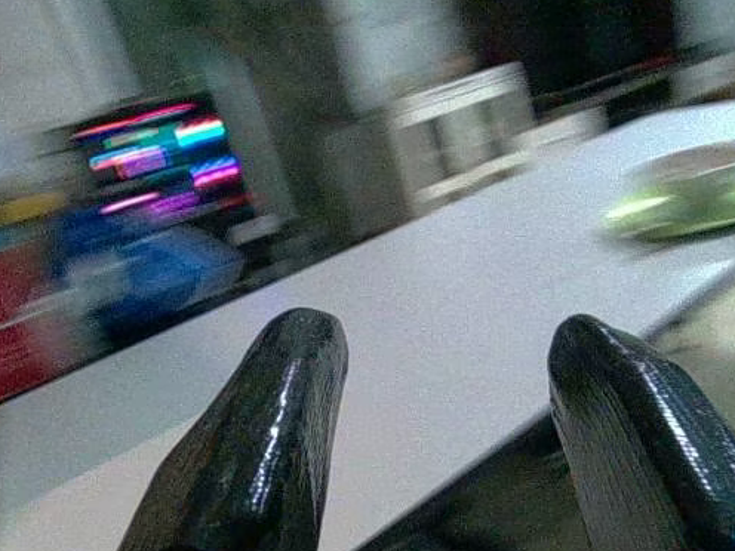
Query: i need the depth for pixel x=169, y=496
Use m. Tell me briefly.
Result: Pixel x=169, y=496 lies at roughly 0.063 meters from the camera.
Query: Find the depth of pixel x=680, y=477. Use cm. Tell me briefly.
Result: In camera coordinates, pixel x=680, y=477 has a depth of 5.9 centimeters.
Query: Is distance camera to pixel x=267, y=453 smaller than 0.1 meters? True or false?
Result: true
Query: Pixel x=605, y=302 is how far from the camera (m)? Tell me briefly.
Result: Pixel x=605, y=302 lies at roughly 0.536 meters from the camera.
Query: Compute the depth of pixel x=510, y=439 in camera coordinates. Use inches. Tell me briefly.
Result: The z-distance from the camera to pixel x=510, y=439 is 15.7 inches.
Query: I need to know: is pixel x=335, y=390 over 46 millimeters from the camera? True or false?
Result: true
